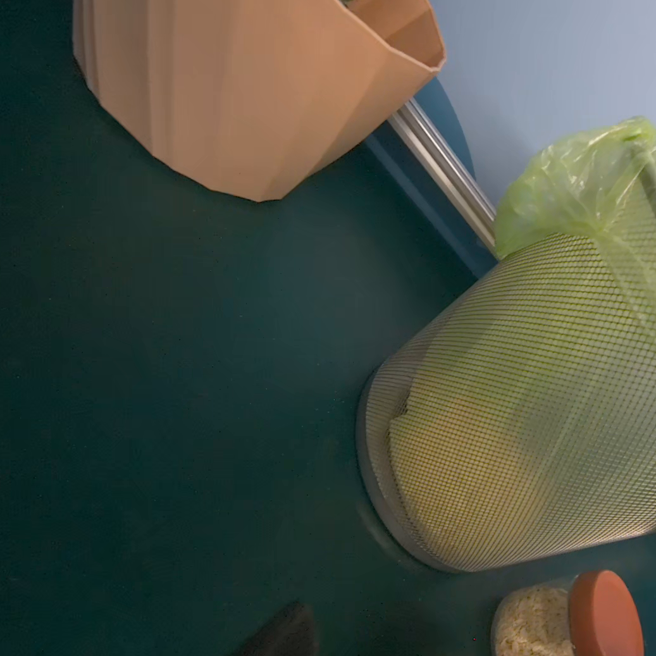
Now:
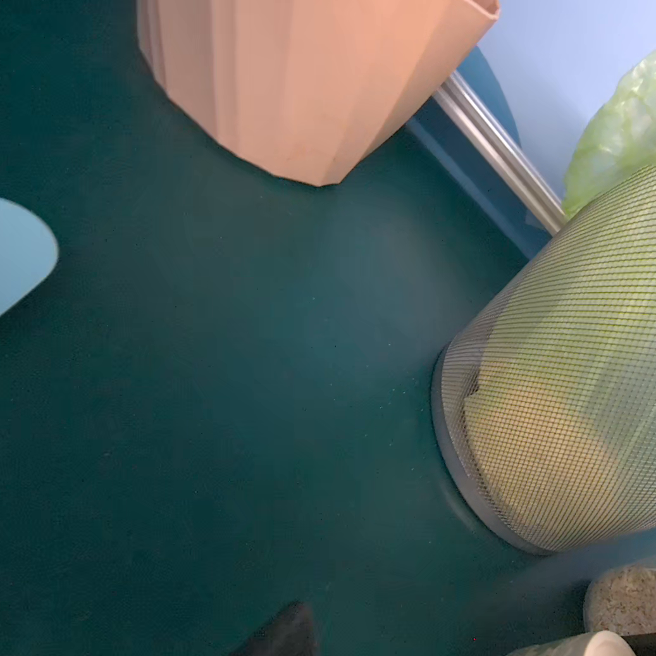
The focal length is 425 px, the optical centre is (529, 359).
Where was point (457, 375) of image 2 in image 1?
[386, 395]
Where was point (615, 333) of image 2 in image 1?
[520, 379]
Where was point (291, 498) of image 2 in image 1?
[196, 514]
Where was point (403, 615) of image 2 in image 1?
hidden
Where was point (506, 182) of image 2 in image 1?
[458, 204]
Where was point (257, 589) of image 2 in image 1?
[151, 604]
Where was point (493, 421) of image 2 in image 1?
[415, 445]
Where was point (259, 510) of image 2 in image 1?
[161, 526]
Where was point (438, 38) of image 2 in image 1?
[378, 87]
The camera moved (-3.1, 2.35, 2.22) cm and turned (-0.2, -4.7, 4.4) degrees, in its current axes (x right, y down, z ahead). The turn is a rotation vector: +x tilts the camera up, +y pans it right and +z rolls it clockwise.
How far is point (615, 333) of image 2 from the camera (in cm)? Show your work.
Match in image 1: (520, 379)
Lens distortion: small
Corrected for the turn = (520, 379) rotated by (0.2, 4.7, -4.4) degrees = (556, 377)
Parallax in x = 556 - 615 = -59 px
Pixels from centre = 556 - 529 = 27 px
Depth = (focal length * move right - pixels from centre * move ahead) / parallax = (425 * (-3.1) - 27 * 2.22) / (-59) = (-1317.5 - 59.94) / (-59) = -1377.44 / (-59) = 23.3 cm
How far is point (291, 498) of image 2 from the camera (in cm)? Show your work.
Match in image 1: (196, 514)
Lens distortion: small, but non-square pixels can throw off triangulation
Depth by eye: about 22.7 cm
